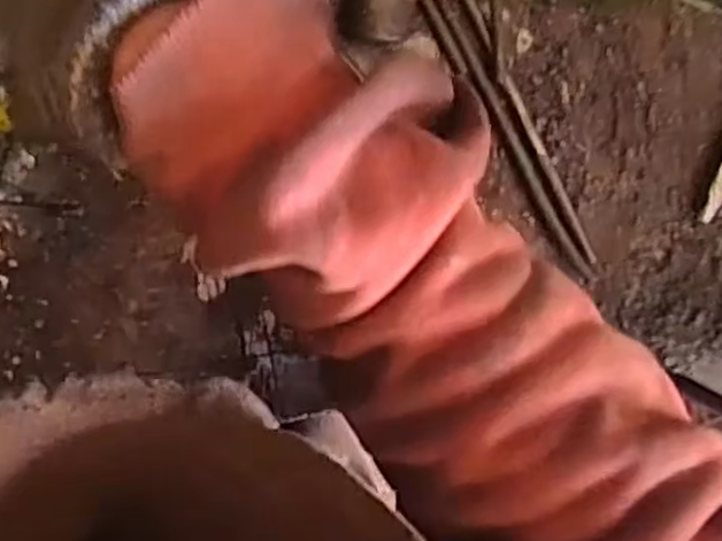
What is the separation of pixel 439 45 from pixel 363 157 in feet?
0.45

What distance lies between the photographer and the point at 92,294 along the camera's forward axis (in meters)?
0.35

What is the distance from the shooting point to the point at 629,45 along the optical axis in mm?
355

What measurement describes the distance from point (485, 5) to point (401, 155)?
0.14 m

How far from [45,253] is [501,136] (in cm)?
20.9

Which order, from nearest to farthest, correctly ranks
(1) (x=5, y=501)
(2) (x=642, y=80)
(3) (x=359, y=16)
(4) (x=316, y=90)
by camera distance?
(1) (x=5, y=501), (4) (x=316, y=90), (3) (x=359, y=16), (2) (x=642, y=80)

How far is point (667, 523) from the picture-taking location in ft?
0.75

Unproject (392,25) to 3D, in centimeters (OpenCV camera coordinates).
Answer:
(1.2, -9.9, 32.0)

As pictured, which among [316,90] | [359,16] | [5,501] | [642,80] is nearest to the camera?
[5,501]

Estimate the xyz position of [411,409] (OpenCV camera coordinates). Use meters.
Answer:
(0.014, 0.040, 0.234)

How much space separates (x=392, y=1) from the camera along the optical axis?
0.32m

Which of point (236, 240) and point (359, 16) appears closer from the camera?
point (236, 240)

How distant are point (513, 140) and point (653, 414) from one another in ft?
0.49

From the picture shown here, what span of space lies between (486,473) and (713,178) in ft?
0.67

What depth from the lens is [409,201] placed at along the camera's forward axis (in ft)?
0.73

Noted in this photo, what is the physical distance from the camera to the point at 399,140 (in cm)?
23.7

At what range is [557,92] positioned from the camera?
35.6cm

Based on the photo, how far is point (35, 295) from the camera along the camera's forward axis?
34.5 centimetres

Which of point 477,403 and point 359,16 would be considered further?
point 359,16

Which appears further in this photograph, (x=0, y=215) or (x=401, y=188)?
(x=0, y=215)

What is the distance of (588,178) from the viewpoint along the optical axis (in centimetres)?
36.4

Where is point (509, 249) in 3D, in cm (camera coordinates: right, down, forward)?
(4.3, -0.6, 24.2)

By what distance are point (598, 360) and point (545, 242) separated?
0.13 m
